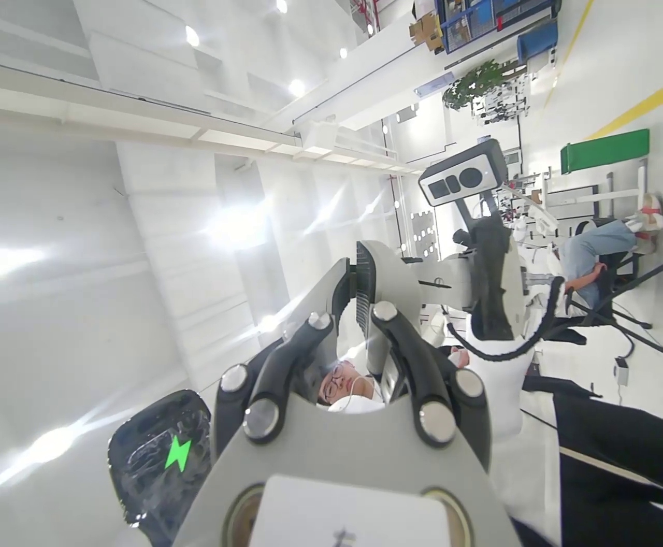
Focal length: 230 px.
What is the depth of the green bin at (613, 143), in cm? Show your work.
Physical size ≈ 20.9 cm
Opposite edges: (602, 138), (608, 164)
Apparent size = √((608 - 602)² + (164 - 138)²) = 27 px
Depth = focal length · physical size / apparent size = 230 · 20.9 / 27 = 178.0 cm
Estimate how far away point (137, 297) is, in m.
3.719
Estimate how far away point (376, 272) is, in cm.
10.5
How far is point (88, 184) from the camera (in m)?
3.342
